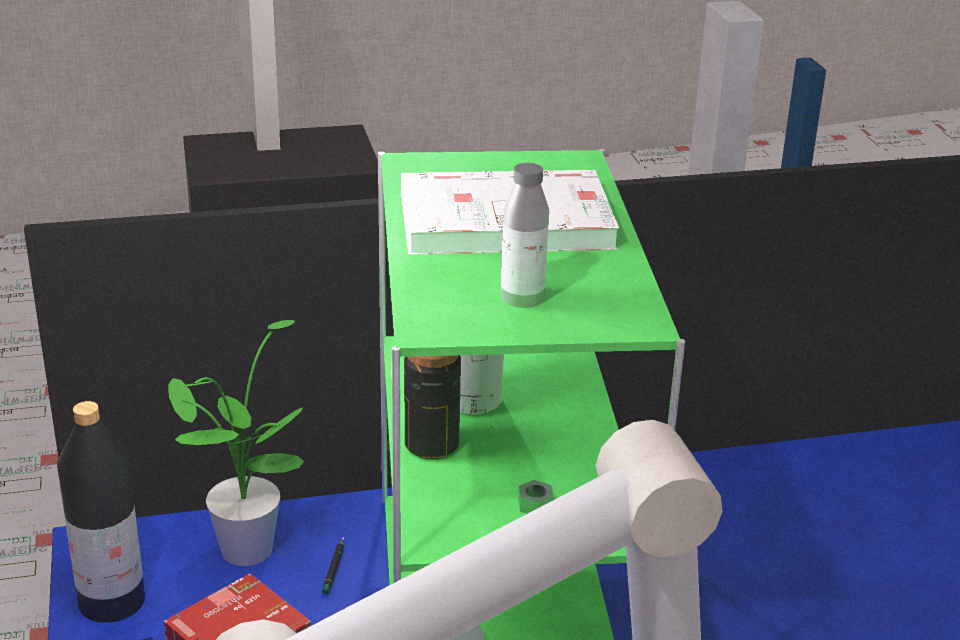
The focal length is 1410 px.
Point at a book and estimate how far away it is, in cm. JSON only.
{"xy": [478, 211], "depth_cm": 162.2}
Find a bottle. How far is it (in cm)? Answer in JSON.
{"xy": [525, 239], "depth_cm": 144.6}
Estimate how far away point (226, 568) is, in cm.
197.2
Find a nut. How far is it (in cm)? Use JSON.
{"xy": [534, 495], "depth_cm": 165.3}
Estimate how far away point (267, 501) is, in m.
1.957
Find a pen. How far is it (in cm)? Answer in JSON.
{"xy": [333, 567], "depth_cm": 196.3}
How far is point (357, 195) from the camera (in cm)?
296.8
